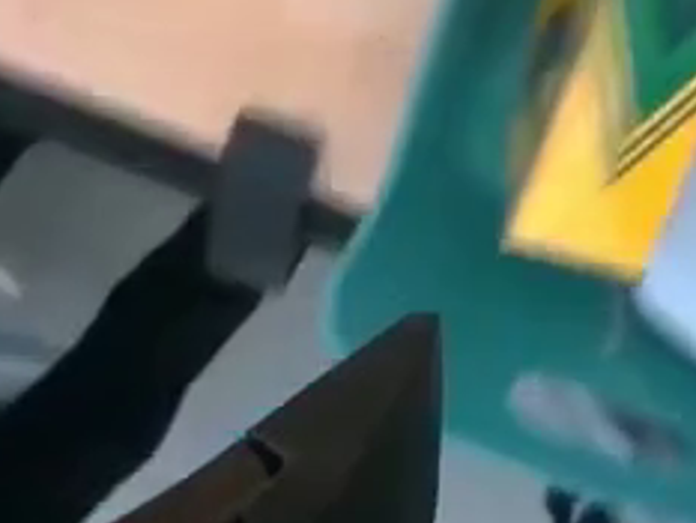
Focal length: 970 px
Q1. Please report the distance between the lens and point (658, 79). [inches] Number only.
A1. 6

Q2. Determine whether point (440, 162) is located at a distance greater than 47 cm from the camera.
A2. No

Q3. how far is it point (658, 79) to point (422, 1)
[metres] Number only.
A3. 0.10

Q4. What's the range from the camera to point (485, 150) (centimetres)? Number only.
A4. 25

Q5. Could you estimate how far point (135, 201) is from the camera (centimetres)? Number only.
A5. 31

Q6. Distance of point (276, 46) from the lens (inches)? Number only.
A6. 10

